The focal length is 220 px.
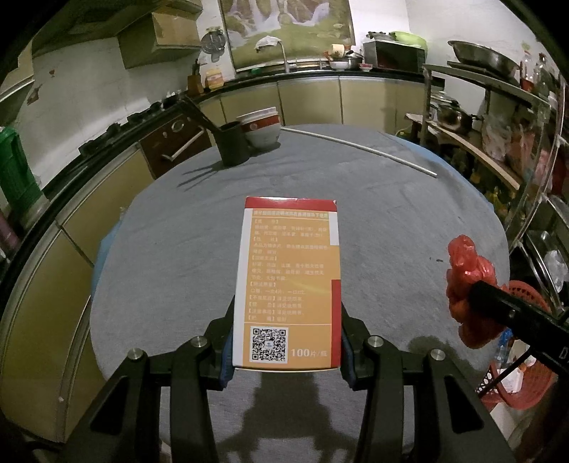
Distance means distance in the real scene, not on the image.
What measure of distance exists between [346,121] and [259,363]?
5.441ft

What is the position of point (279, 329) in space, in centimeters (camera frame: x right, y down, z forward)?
(-0.2, 3.5, 8.6)

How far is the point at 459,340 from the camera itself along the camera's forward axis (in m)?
0.165

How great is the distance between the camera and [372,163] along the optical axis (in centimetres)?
44.0

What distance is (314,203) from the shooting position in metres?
0.106

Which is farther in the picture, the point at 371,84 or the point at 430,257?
the point at 371,84

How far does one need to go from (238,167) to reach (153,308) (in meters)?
0.390

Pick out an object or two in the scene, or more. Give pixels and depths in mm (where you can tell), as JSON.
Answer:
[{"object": "round grey table", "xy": [213, 230], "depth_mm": 356}, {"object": "long white rod", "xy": [358, 146], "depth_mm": 508}, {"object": "metal shelf rack", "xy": [503, 85]}, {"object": "black chopstick holder", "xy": [233, 143], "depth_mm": 492}]

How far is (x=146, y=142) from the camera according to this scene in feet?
2.107

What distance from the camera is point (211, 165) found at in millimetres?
568

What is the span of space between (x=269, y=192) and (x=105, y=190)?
0.515m

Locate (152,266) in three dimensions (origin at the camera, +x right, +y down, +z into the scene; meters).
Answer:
(-0.223, 0.037, 0.321)

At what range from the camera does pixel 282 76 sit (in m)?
1.170

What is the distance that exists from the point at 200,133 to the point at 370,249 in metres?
1.109

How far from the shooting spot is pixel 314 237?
0.100 meters

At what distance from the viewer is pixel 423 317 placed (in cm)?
19.8

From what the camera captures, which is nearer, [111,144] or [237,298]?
[237,298]

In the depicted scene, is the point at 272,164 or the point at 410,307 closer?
the point at 410,307
